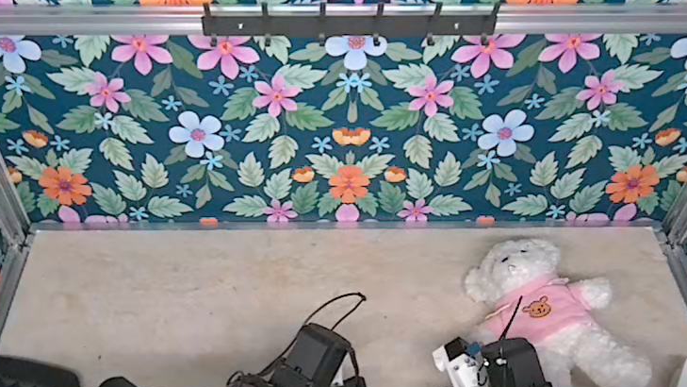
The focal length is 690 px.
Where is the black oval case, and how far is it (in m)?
(33, 382), 0.985 m
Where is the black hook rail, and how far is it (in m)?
(214, 25), 0.929 m
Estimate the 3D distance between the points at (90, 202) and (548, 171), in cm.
79.8
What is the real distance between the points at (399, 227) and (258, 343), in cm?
35.0
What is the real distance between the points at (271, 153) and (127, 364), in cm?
41.3
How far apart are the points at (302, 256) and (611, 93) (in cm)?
55.1
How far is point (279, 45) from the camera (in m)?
1.000
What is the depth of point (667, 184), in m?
1.205
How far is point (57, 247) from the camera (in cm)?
121.2
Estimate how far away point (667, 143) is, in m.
1.134
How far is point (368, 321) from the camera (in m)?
1.106
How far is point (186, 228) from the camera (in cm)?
124.2
